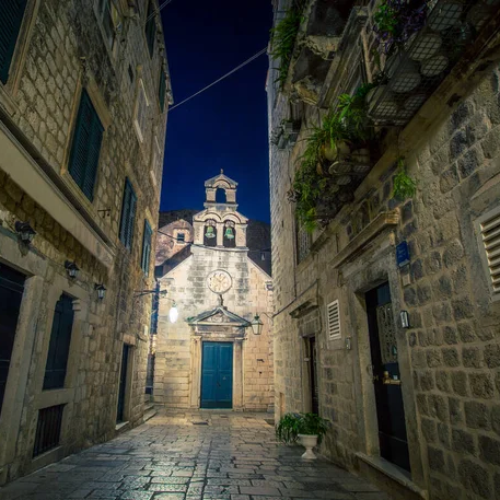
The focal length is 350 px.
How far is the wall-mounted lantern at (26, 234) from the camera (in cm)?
401.2
